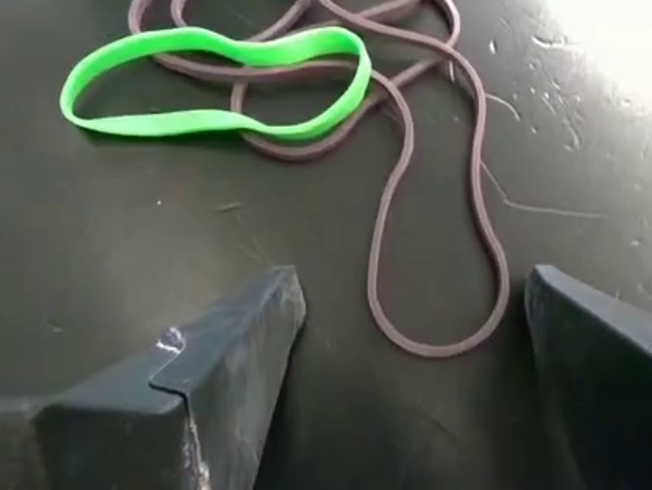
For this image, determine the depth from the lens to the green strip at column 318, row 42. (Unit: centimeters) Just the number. 12.5
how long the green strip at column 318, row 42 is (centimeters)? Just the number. 7.0
